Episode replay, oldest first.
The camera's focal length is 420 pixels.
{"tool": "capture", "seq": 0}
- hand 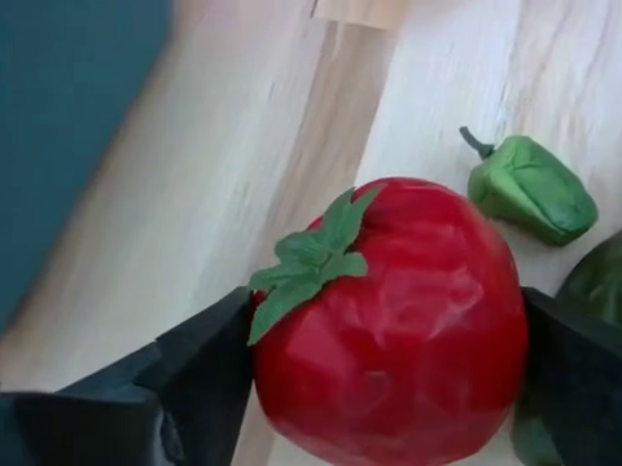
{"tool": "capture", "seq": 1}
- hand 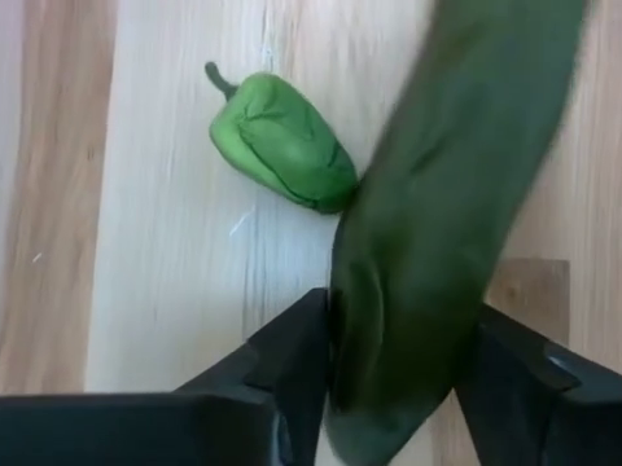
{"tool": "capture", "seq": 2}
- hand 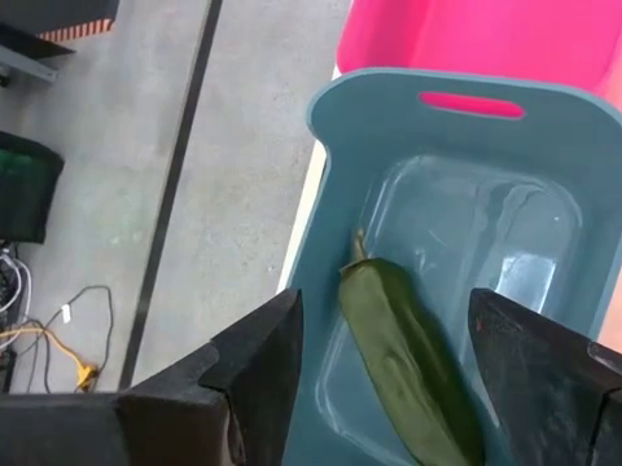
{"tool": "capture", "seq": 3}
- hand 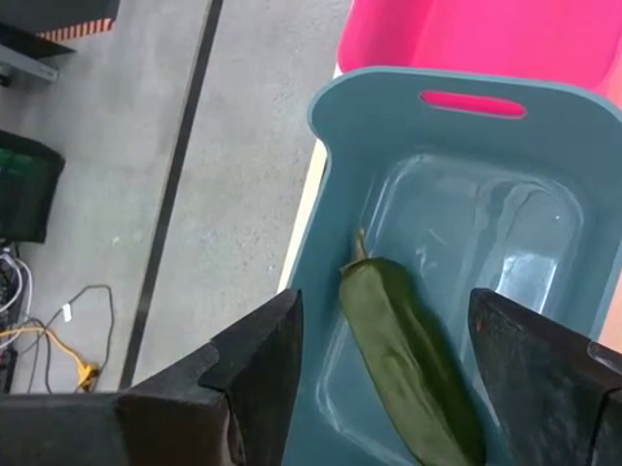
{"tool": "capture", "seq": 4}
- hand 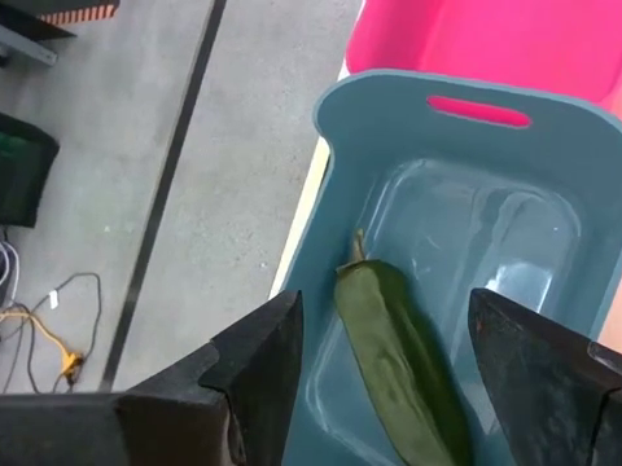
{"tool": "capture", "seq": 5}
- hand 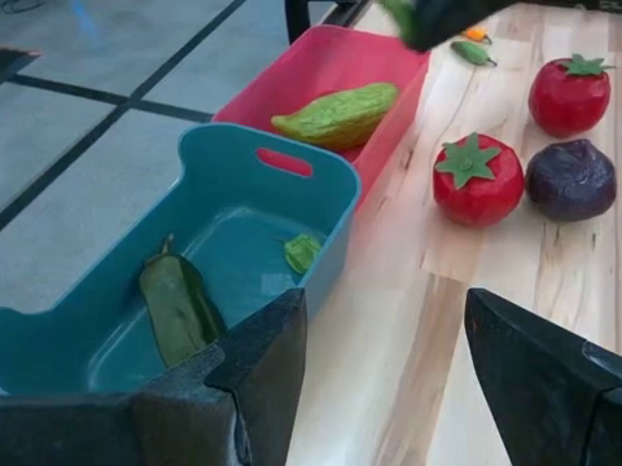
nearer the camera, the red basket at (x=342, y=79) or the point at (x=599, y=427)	point at (x=599, y=427)
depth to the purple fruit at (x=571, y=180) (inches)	11.2
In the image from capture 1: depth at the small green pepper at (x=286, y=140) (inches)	3.9
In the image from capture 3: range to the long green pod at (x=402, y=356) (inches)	8.1
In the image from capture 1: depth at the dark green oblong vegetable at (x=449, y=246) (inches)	3.4
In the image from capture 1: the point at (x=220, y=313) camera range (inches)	4.6
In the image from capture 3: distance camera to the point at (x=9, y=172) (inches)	79.2
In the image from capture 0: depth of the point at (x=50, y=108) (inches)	5.4
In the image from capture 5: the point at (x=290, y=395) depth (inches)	3.5
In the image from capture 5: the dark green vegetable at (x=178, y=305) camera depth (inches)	10.7
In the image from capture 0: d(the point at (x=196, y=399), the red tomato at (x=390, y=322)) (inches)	1.4
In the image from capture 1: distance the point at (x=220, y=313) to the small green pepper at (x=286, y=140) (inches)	2.0
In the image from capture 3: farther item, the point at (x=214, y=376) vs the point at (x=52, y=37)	point at (x=52, y=37)
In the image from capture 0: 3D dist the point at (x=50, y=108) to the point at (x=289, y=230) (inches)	3.3
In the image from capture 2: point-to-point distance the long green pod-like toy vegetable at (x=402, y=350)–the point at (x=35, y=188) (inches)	91.5
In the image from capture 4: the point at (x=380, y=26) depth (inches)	8.8
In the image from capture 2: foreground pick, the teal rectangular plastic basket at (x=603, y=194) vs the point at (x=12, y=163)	teal rectangular plastic basket at (x=603, y=194)
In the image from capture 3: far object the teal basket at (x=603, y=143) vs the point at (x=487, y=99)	point at (x=487, y=99)
